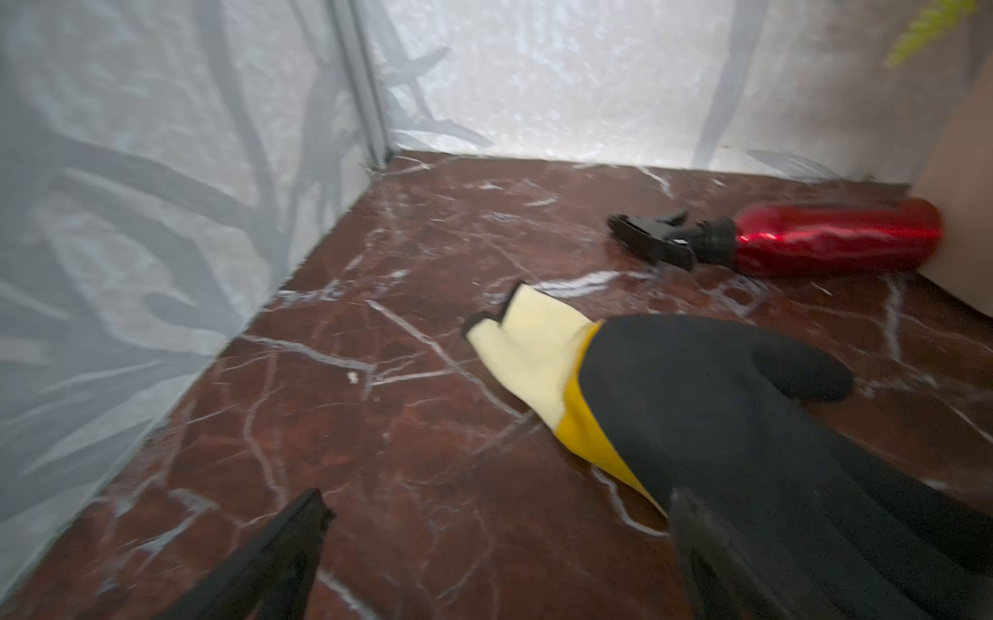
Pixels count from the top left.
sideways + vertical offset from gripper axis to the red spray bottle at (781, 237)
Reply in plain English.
The sideways and vertical offset from the gripper's axis to the red spray bottle at (781, 237) is 19.0 centimetres right and 2.3 centimetres up.

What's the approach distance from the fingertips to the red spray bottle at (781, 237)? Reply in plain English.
Counting only the direction the gripper points, the red spray bottle at (781, 237) is ahead of the jaw tips by 16.2 centimetres.

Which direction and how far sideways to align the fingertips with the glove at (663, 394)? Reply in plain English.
Measured sideways from the fingers, the position of the glove at (663, 394) is 8.0 centimetres right.

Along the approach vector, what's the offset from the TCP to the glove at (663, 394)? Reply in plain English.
Looking down the gripper's axis, the fingertips are behind the glove at (663, 394) by 6.7 centimetres.

